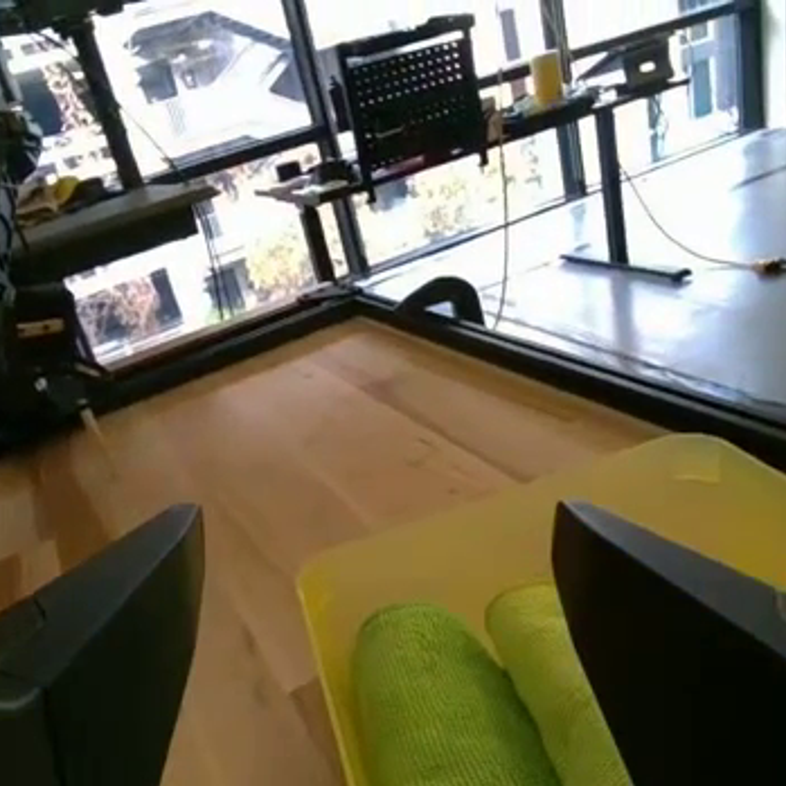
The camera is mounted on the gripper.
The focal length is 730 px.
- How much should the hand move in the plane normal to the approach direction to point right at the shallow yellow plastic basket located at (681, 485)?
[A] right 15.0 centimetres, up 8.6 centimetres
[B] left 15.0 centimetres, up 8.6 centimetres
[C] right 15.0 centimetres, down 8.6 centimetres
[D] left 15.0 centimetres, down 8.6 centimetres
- [C]
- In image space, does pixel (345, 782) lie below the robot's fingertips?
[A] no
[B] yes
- [B]
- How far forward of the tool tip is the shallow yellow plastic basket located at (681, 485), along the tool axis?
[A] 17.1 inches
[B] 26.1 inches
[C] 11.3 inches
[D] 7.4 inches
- [D]
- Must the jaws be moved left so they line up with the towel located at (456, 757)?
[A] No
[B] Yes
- [A]
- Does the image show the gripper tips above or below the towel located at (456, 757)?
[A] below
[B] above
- [B]
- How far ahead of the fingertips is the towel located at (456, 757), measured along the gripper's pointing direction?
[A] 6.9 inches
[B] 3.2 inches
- [B]
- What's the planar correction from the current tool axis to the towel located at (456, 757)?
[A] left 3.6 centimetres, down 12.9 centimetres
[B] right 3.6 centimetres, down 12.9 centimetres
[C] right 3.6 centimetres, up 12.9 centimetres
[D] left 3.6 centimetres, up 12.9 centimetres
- [B]
